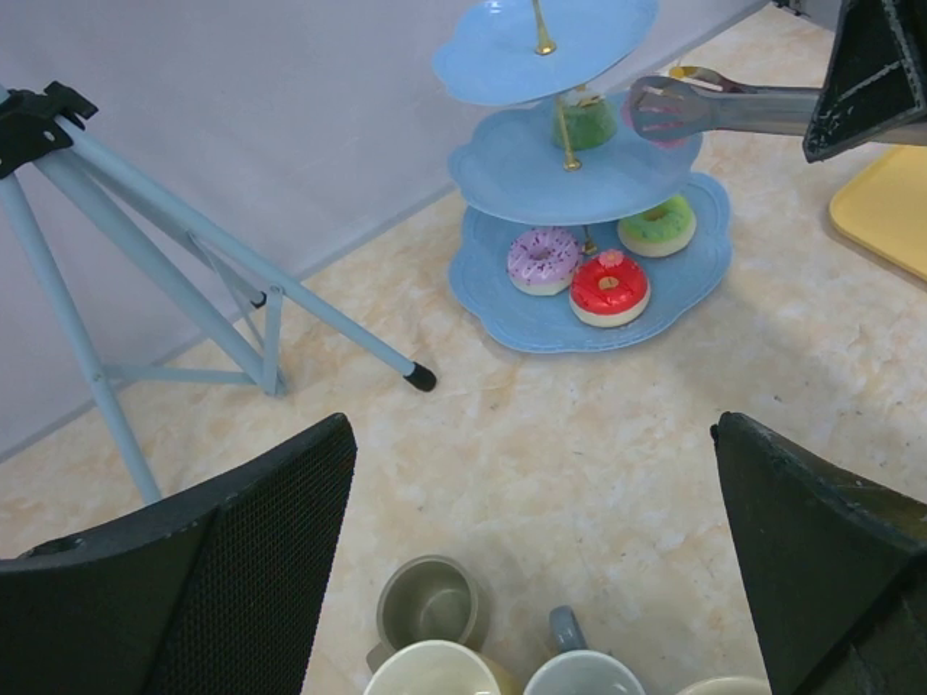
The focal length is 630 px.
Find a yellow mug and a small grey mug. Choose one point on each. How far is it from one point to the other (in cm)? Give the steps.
Yellow mug: at (436, 666), depth ≈ 33.0 cm
Small grey mug: at (432, 600), depth ≈ 43.3 cm
Offset in the image plane ≈ 2.0 cm
Depth offset = 43.3 − 33.0 = 10.3 cm
Distance = √(offset in the image plane² + depth offset²) = √(2.0² + 10.3²) = 10.5 cm
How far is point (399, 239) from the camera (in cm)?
66.7
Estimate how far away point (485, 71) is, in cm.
42.7
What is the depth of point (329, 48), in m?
0.568
